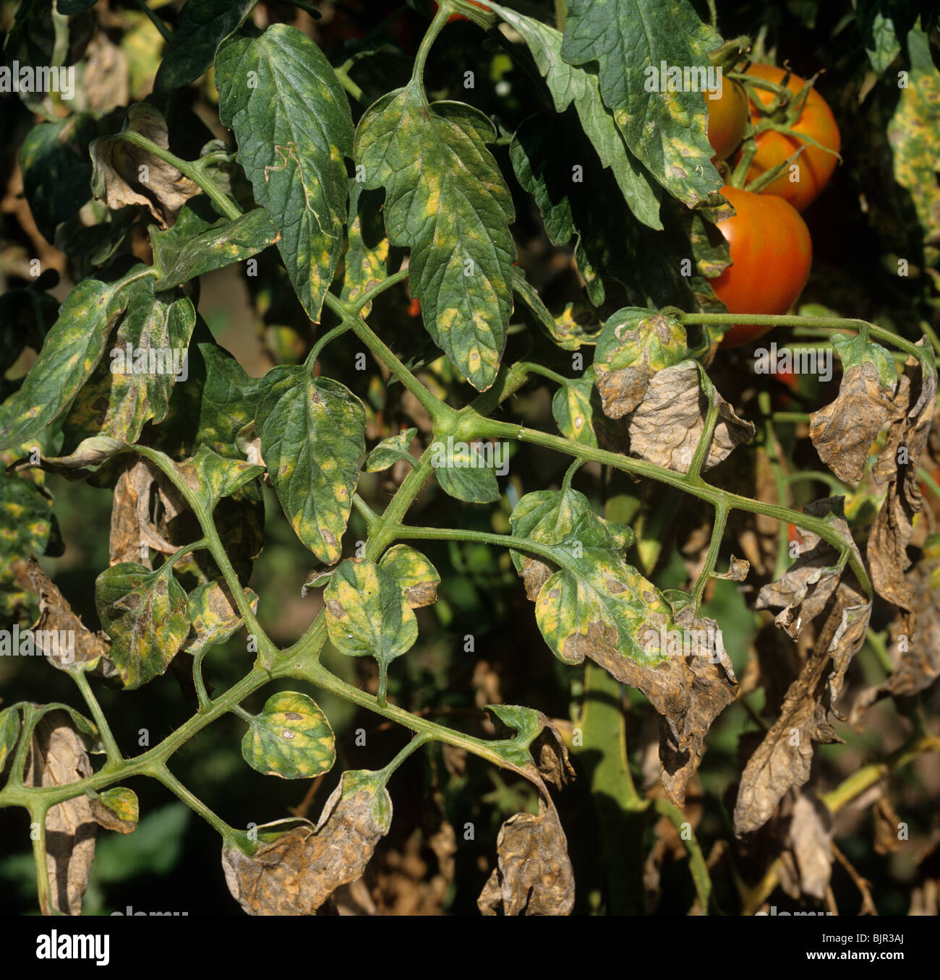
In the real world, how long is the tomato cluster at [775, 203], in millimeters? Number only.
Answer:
105
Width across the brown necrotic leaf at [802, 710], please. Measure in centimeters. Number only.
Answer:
2.4
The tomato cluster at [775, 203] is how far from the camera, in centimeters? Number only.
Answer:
53.7
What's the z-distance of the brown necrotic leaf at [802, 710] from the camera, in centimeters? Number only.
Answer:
48.7
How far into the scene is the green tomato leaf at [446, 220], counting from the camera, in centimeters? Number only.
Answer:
43.9
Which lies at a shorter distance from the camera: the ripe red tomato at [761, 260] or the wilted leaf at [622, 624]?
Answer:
wilted leaf
